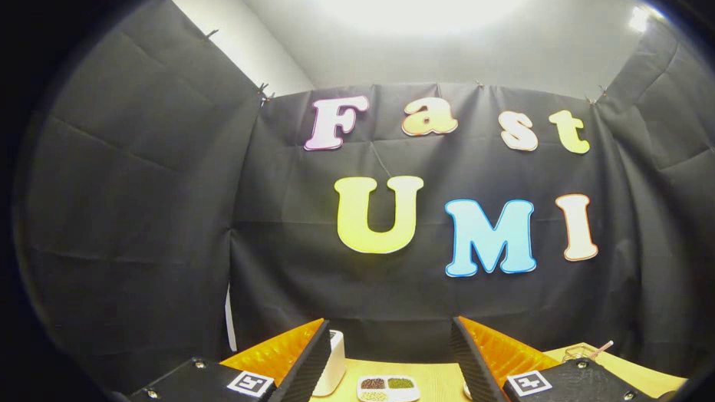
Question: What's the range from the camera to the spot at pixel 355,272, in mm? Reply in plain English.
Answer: Along the camera's viewing axis, the spot at pixel 355,272 is 794 millimetres out.

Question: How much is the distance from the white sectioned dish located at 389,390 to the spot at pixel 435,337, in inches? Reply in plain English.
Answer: The spot at pixel 435,337 lies at a distance from the white sectioned dish located at 389,390 of about 11.2 inches.

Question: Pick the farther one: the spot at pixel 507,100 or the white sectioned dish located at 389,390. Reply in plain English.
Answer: Comparing how far the spot at pixel 507,100 and the white sectioned dish located at 389,390 are from the camera, the farther is the spot at pixel 507,100.

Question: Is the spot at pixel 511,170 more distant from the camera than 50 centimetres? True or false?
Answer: True.

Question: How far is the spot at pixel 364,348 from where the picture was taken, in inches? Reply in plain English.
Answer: The distance from the camera to the spot at pixel 364,348 is 27.2 inches.

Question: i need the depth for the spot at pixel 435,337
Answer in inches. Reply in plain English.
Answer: The spot at pixel 435,337 is at a depth of 26.1 inches.

